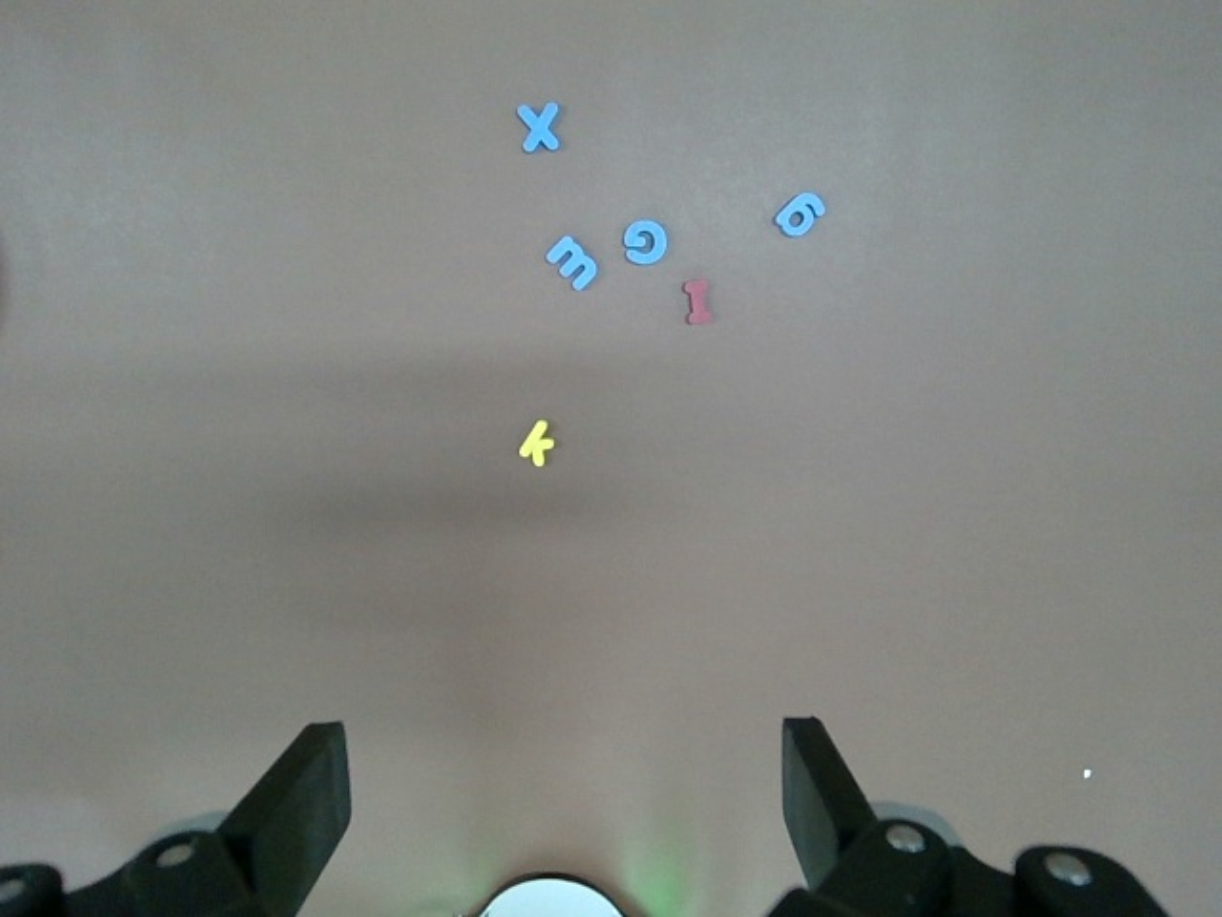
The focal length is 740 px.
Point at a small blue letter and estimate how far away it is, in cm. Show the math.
Position in the image: (808, 209)
Edges: (783, 231), (817, 197)
Size in pixels = sqrt((817 - 783)^2 + (231 - 197)^2) = 48 px
True size ≈ 3.4 cm
Depth = focal length * true size / size in pixels = 740 * 3.4 / 48 = 52.4 cm
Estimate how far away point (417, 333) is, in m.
0.571
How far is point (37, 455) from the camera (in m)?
0.607
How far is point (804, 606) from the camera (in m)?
0.623
